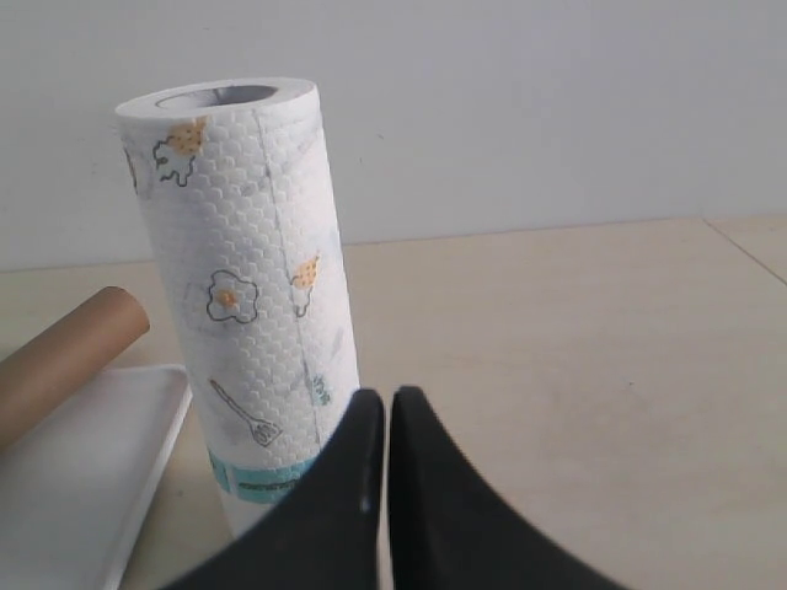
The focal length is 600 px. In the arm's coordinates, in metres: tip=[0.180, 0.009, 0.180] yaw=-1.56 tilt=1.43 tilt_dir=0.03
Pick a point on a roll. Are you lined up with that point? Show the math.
Roll: pixel (240, 283)
Spot straight below the gripper: below the image
Offset right in the image ≈ -0.063 m
Offset up in the image ≈ 0.121 m
Image right, in the arm's axes = (cos(yaw), sin(yaw)) = (cos(-1.56), sin(-1.56)) = (0.011, -1.000)
Image up, in the arm's axes = (-sin(yaw), cos(yaw)) = (1.000, 0.011)
Move = offset right × image right + offset up × image up = -0.063 × (0.011, -1.000) + 0.121 × (1.000, 0.011) = (0.120, 0.064) m
Goal = tip + move = (0.180, 0.009) + (0.120, 0.064) = (0.300, 0.073) m
Distance to move = √(0.120² + 0.064²) = 0.136 m
Lined up (within 0.02 m)? 0.136 ≥ 0.02, so no
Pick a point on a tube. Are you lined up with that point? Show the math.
Tube: pixel (62, 357)
Spot straight below the gripper: below the image
Offset right in the image ≈ -0.258 m
Offset up in the image ≈ 0.277 m
Image right, in the arm's axes = (cos(yaw), sin(yaw)) = (cos(-1.56), sin(-1.56)) = (0.011, -1.000)
Image up, in the arm's axes = (-sin(yaw), cos(yaw)) = (1.000, 0.011)
Move = offset right × image right + offset up × image up = -0.258 × (0.011, -1.000) + 0.277 × (1.000, 0.011) = (0.274, 0.261) m
Goal = tip + move = (0.180, 0.009) + (0.274, 0.261) = (0.454, 0.270) m
Distance to move = √(0.274² + 0.261²) = 0.378 m
Lined up (within 0.02 m)? 0.378 ≥ 0.02, so no
